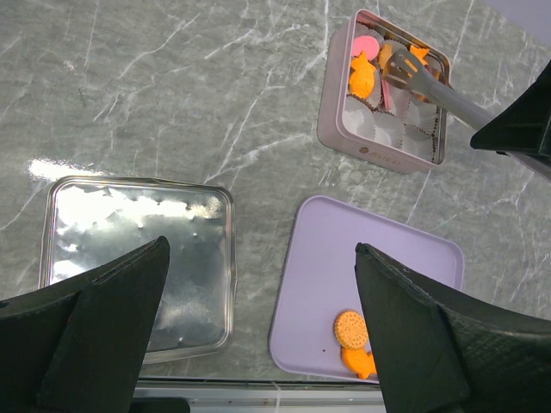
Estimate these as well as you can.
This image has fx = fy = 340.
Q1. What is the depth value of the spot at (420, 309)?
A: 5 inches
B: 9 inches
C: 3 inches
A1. C: 3 inches

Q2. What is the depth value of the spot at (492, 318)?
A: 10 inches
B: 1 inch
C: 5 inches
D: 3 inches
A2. D: 3 inches

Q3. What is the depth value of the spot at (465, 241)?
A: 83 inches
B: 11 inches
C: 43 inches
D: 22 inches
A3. D: 22 inches

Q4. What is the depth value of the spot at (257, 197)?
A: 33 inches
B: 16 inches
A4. B: 16 inches

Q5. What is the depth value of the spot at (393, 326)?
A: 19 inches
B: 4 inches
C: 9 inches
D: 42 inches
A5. B: 4 inches

